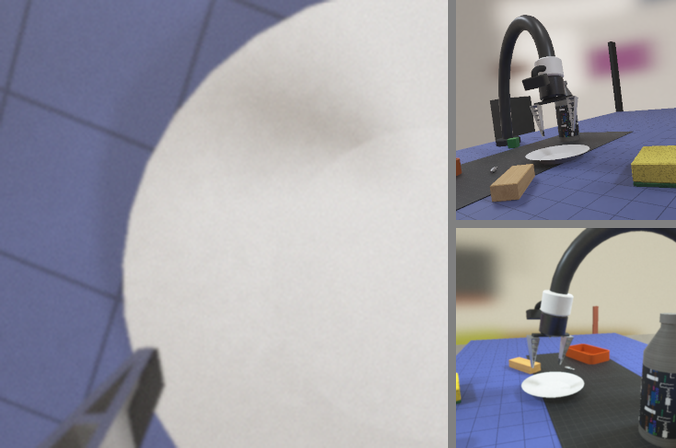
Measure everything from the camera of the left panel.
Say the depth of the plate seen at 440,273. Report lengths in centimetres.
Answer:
I'd say 16.1 centimetres.
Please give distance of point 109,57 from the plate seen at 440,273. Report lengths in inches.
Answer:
My estimate is 3.8 inches.
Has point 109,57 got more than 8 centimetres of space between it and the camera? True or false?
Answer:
true
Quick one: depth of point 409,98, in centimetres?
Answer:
It's roughly 14.7 centimetres from the lens.
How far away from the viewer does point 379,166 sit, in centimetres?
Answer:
It's about 15.8 centimetres away.
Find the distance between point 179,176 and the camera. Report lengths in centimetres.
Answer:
That's 16.1 centimetres.
